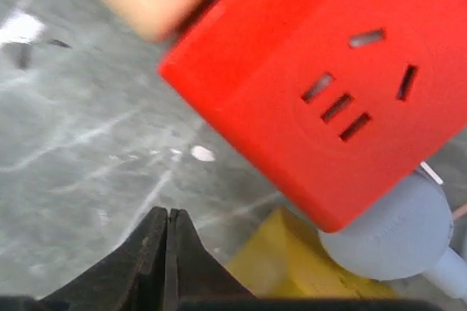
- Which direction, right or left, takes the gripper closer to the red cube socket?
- right
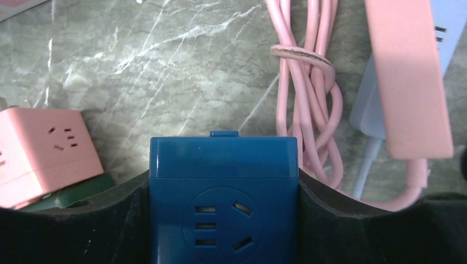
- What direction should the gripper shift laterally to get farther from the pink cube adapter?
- right
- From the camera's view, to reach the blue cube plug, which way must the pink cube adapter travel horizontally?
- right
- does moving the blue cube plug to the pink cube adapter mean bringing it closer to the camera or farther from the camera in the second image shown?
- farther
